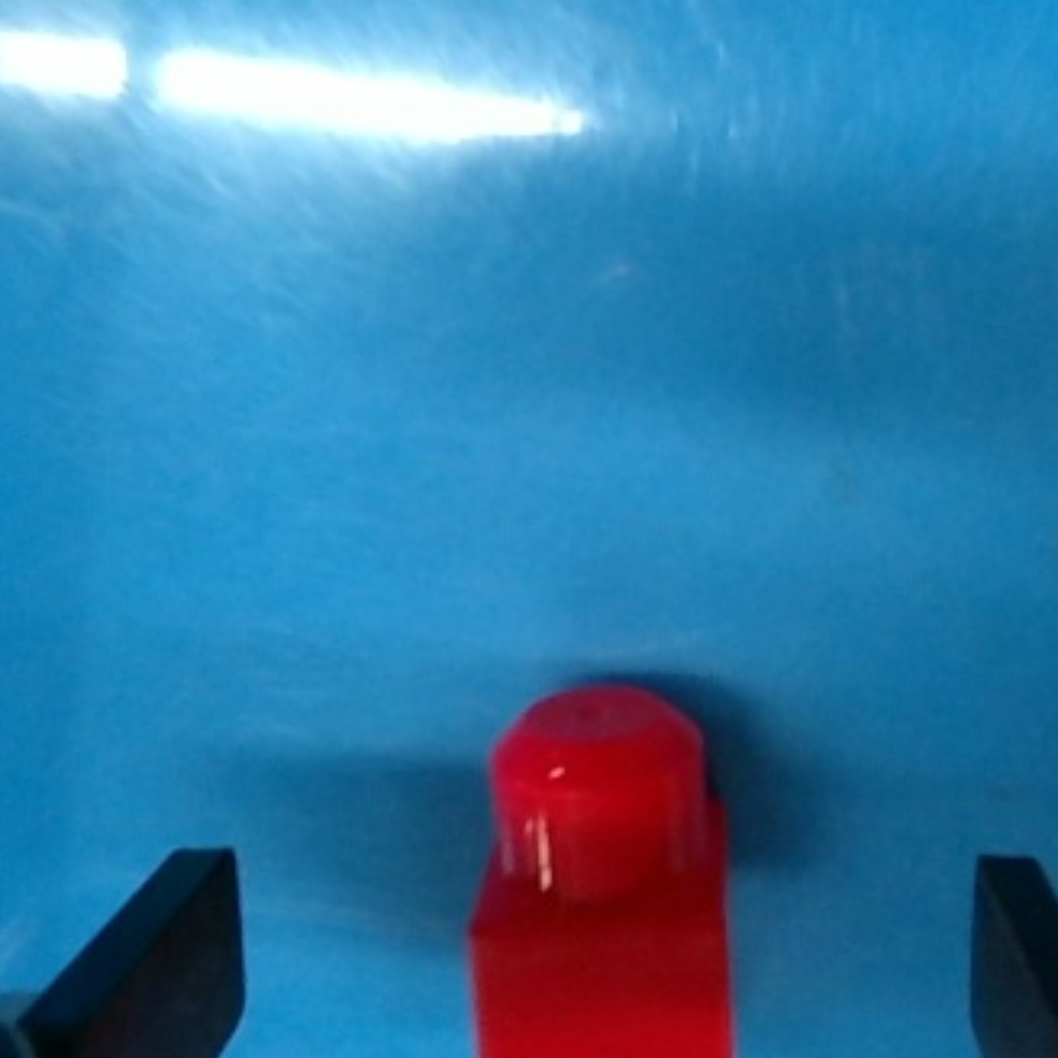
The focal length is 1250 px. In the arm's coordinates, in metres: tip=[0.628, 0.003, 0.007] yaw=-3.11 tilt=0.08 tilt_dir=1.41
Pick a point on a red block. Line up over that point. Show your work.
Red block: at (601, 978)
Going straight down, the gripper lands at: (605, 931)
Gap right in the picture ≈ 0.001 m
Gap up in the picture ≈ 0.005 m (measured parallel to the ground, though from here the point appears below the landing spot)
Picture right, in the arm's axes = (cos(yaw), sin(yaw)) = (cos(-3.11), sin(-3.11)) = (-1.000, -0.032)
Picture up, in the arm's axes = (-sin(yaw), cos(yaw)) = (0.032, -1.000)
Move = gap right * picture right + gap up * picture up = 0.001 * (-1.000, -0.032) + 0.005 * (0.032, -1.000) = (-0.001, -0.005) m
Goal = tip + move = (0.628, 0.003) + (-0.001, -0.005) = (0.627, -0.002) m
Length of the move = sqrt((-0.001)^2 + (-0.005)^2) = 0.005 m
Lined up before moving (within 0.02 m)? 0.005 < 0.02, so yes
